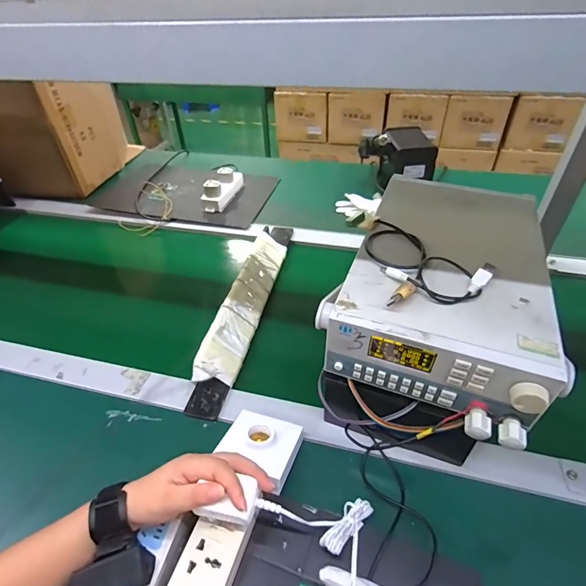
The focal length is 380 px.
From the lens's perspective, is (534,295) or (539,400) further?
(534,295)

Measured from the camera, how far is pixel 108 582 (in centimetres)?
34.6

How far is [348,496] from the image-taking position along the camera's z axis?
1.418ft

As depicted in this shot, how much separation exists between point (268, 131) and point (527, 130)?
141.2 cm

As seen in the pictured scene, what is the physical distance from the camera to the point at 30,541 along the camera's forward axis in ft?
1.203

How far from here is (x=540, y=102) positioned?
1836 mm

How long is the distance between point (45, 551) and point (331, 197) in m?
0.952

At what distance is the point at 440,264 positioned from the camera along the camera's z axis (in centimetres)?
43.9

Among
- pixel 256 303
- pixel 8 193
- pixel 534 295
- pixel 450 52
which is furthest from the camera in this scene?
pixel 450 52

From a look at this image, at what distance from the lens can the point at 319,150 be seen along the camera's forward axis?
2.237 meters

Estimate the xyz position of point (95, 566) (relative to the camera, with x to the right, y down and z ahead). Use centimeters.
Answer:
(-18.5, 25.7, 35.3)

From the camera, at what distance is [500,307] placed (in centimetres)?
38.8

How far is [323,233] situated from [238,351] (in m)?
0.379

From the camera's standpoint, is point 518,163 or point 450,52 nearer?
point 450,52

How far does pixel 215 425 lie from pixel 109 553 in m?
0.189

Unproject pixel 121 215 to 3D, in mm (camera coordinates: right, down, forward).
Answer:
(-437, -199, 959)

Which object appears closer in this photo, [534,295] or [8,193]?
[534,295]

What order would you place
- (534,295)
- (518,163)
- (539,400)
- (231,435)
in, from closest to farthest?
(539,400), (534,295), (231,435), (518,163)

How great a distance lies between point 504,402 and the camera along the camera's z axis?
0.359 metres

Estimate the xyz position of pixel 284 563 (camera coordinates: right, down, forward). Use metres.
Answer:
(-0.009, 0.275, 0.383)

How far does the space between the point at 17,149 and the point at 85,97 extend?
21.6cm

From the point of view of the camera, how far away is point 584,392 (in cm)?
72.9

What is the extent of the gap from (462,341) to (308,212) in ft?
2.386
